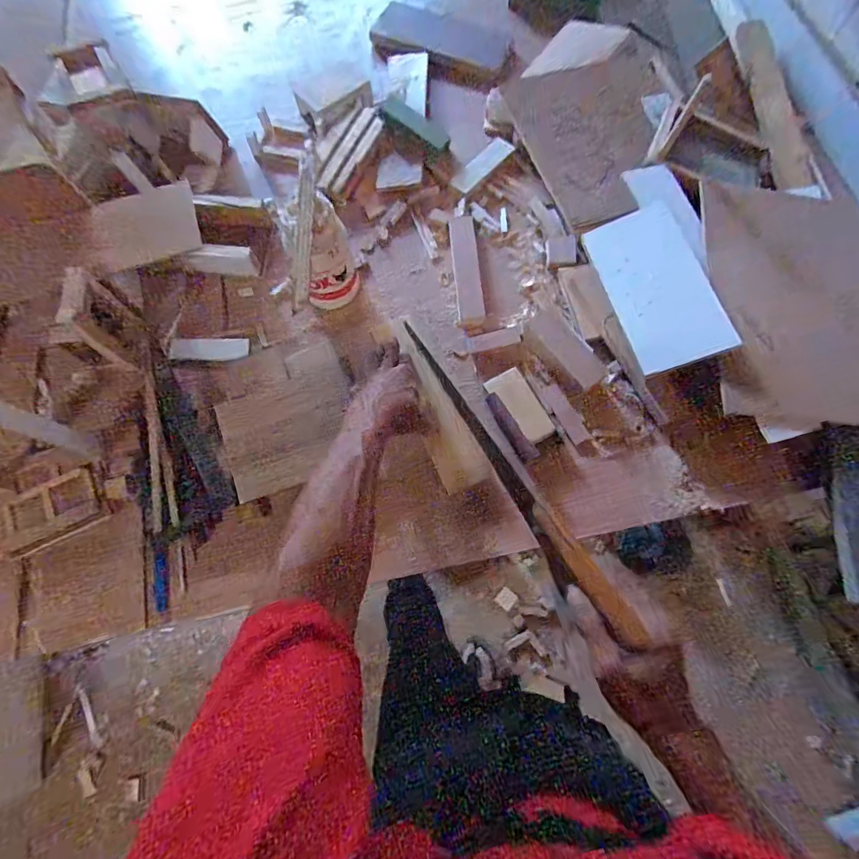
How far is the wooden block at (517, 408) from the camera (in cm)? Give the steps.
Edges: (498, 375), (544, 440)
Actual span ≈ 10.1 cm
Apparent span = √((544 - 498)² + (440 - 375)²) = 80 px
Focal length ≈ 440 px
Depth = focal length · actual span / apparent span = 440 · 10.1 / 80 = 55.5 cm
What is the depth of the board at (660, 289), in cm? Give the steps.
Edges: (627, 214), (696, 362)
Actual span ≈ 20.7 cm
Apparent span = √((696 - 627)² + (362 - 214)²) = 163 px
Depth = focal length · actual span / apparent span = 440 · 20.7 / 163 = 55.9 cm
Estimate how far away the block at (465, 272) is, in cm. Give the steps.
Edges: (459, 216), (473, 328)
Actual span ≈ 16.4 cm
Apparent span = √((473 - 459)² + (328 - 216)²) = 113 px
Depth = focal length · actual span / apparent span = 440 · 16.4 / 113 = 63.9 cm
